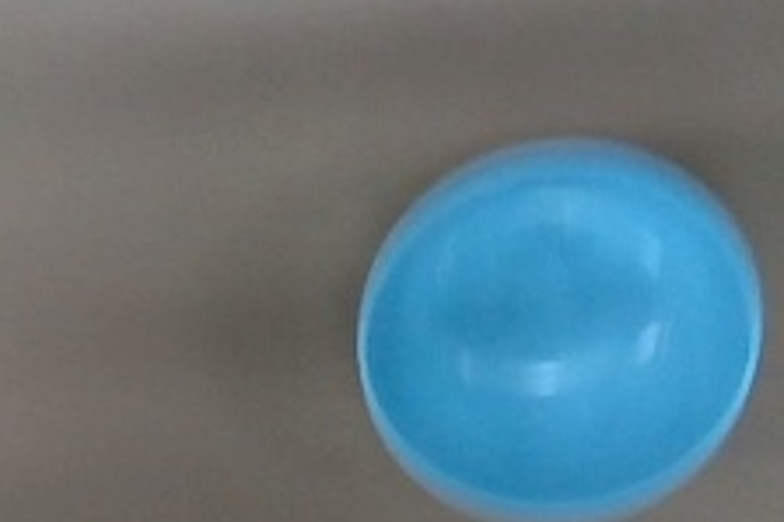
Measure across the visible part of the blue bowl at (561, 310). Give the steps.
True span ~ 13.6 cm
Edges: (358, 334), (761, 334)
Span in pixels = 761 - 358 = 403 px
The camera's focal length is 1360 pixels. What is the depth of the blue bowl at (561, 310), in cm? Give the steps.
Distance from the camera = focal length * true span / span in pixels = 1360 * 13.6 / 403 = 45.9 cm
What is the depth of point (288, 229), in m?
0.50
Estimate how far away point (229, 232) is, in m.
0.50
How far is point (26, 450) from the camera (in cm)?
53.5
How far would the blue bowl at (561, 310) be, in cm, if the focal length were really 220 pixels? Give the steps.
Distance from the camera = focal length * true span / span in pixels = 220 * 13.6 / 403 = 7.4 cm
